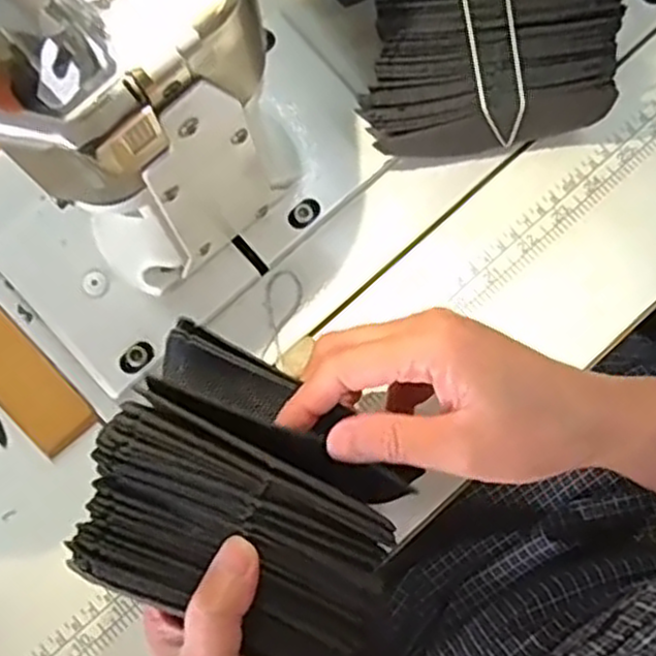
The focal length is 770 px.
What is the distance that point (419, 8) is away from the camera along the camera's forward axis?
0.388m

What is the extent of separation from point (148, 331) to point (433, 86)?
186 mm

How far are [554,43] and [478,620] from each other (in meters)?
0.360

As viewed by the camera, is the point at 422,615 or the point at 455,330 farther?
the point at 422,615

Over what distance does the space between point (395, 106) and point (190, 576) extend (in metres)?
0.238

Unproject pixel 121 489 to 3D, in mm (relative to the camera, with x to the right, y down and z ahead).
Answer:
(-78, 62, 297)

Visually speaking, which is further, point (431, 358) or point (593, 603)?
point (593, 603)

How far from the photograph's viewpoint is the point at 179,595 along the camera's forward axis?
29.9 centimetres

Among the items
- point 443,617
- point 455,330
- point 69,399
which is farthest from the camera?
point 443,617

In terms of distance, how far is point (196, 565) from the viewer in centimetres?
30.2

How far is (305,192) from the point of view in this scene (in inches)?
16.34

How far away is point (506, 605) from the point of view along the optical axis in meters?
0.483

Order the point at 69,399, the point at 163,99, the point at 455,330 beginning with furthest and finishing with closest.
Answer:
the point at 69,399
the point at 455,330
the point at 163,99

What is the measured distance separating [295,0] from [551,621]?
1.230ft

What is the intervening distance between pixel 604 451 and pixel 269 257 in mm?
202

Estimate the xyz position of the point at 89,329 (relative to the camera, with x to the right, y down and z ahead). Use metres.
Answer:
(-0.119, 0.002, 0.405)

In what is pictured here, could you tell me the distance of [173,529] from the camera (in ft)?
0.988

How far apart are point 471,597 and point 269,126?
35.4 centimetres

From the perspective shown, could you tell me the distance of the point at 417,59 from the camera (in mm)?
388

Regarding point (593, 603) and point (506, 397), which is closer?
point (506, 397)

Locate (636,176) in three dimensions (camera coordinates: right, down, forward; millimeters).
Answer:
(167, -81, 412)

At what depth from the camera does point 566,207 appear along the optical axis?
0.414 metres

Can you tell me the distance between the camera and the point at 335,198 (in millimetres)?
417
